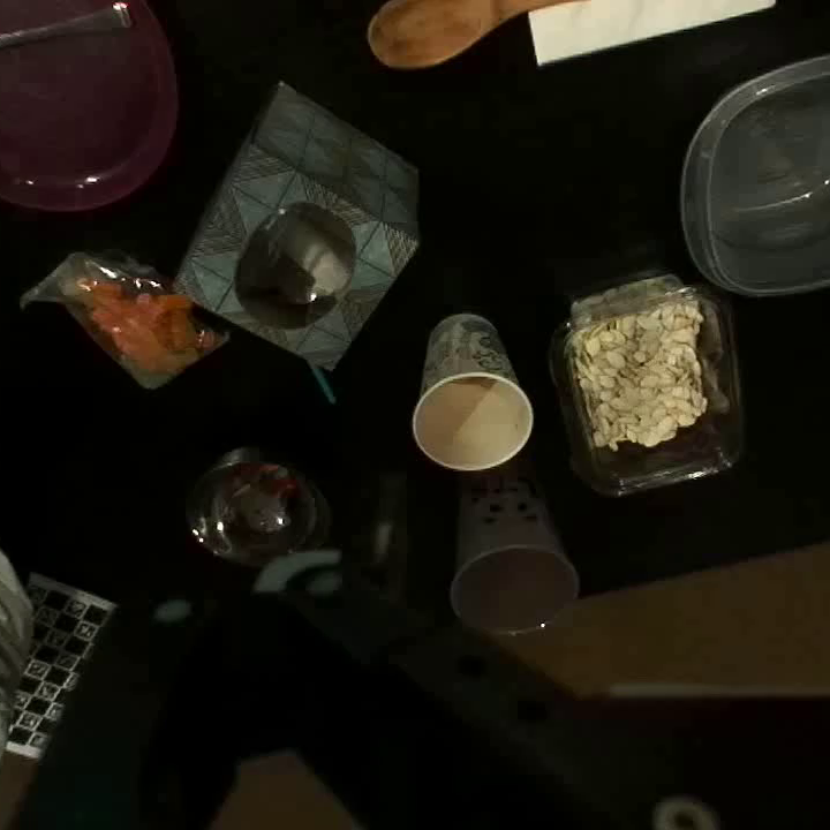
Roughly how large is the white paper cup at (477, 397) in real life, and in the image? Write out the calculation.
True span ~ 12.1 cm
Edges: (462, 471), (492, 327)
Span in pixels = sqrt((492 - 462)**2 + (471 - 327)**2) = 147 px
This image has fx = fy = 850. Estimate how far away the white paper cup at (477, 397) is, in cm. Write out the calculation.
Distance = focal length * true span / span in pixels = 850 * 12.1 / 147 = 70.0 cm
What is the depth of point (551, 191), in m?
0.64
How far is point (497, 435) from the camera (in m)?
0.64
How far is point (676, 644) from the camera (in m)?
0.95
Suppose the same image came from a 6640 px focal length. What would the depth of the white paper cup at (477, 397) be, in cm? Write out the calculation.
Distance = focal length * true span / span in pixels = 6640 * 12.1 / 147 = 546.6 cm
